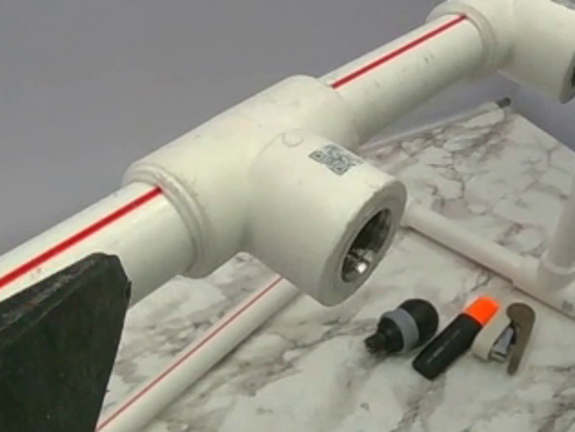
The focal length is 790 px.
The actual distance between the spot at 421,294 and the spot at 142,214 is close to 57.2 cm.
Relative to the camera, the spot at 264,104 sits at a depth of 21.6 cm.
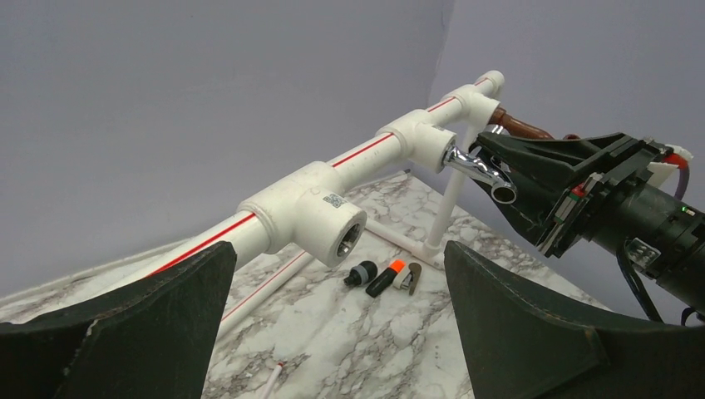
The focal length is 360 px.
The actual distance between the spot at 415,30 and the spot at 43,54 is close to 66.2 cm.
Relative to the camera, the spot at 601,145 sits at a depth of 27.4 cm.
